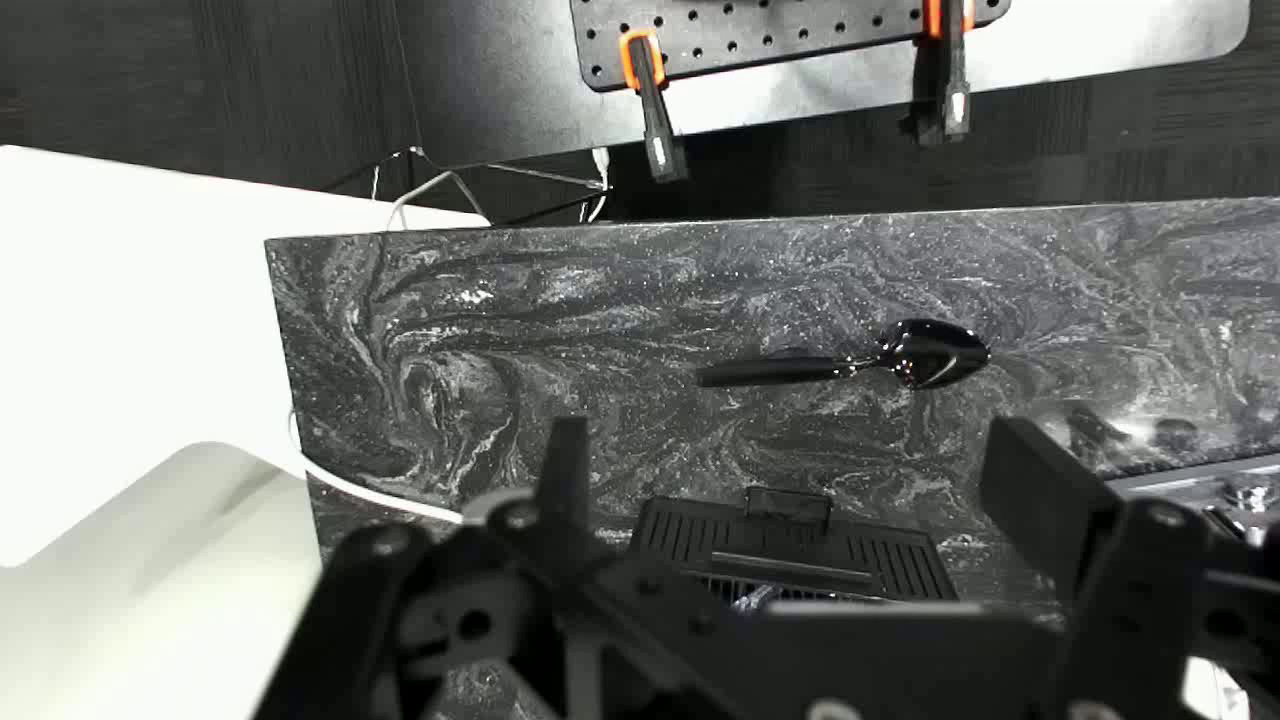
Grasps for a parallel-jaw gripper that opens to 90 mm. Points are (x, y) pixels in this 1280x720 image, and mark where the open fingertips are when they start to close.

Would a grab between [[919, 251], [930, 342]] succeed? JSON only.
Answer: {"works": false, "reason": "finger_hits_object"}

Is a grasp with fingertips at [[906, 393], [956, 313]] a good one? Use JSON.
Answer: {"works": true}

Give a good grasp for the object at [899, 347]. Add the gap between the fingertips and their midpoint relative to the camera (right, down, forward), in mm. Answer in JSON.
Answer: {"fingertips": [[886, 386], [972, 314]], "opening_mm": 85, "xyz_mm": [224, -9, 580]}

